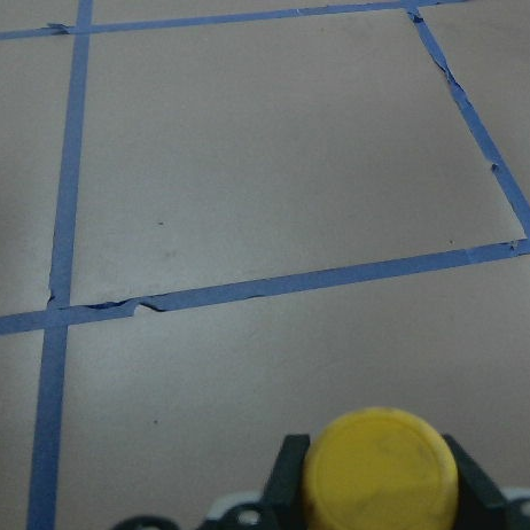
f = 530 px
Question: Along the hand's own axes, what displacement gets it to the yellow button at (379, 467) in cm?
Answer: Right 0.0 centimetres; up 1.4 centimetres; back 2.7 centimetres

